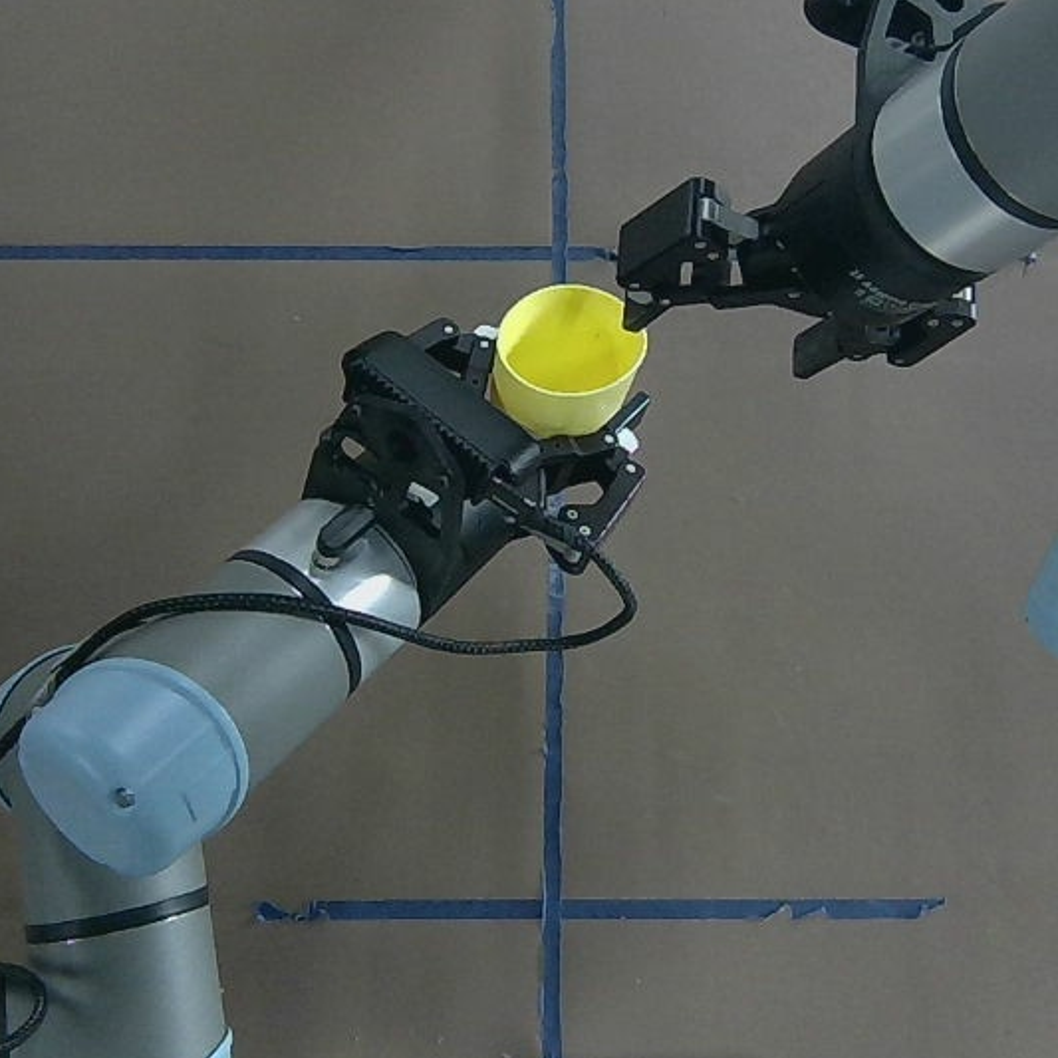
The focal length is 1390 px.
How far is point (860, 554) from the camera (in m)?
0.828
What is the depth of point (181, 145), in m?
0.925
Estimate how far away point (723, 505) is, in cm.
83.6
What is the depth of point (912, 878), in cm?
76.4
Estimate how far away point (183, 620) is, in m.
0.522
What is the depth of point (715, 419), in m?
0.860
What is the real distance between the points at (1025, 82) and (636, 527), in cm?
45.5
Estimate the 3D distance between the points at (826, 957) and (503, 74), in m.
0.591
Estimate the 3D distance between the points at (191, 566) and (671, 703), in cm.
29.4
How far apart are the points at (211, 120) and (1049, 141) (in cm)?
65.2
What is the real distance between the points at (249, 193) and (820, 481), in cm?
41.5
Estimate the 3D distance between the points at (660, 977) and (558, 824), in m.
0.096
